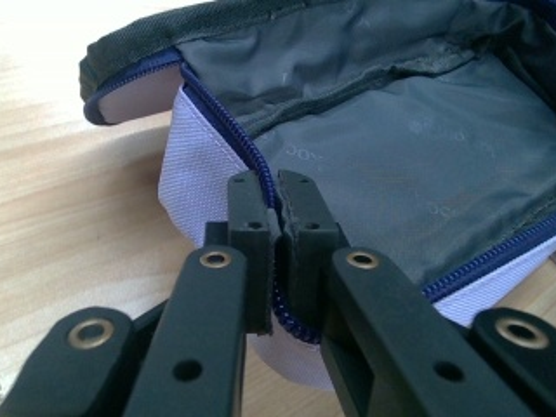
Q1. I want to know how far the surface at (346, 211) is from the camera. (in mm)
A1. ~133 mm

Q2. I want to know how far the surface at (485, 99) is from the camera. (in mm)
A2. ~199 mm

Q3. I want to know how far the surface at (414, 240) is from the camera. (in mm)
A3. ~134 mm

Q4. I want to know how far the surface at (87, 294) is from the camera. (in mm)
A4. ~170 mm

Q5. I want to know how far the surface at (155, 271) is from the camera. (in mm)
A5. ~186 mm

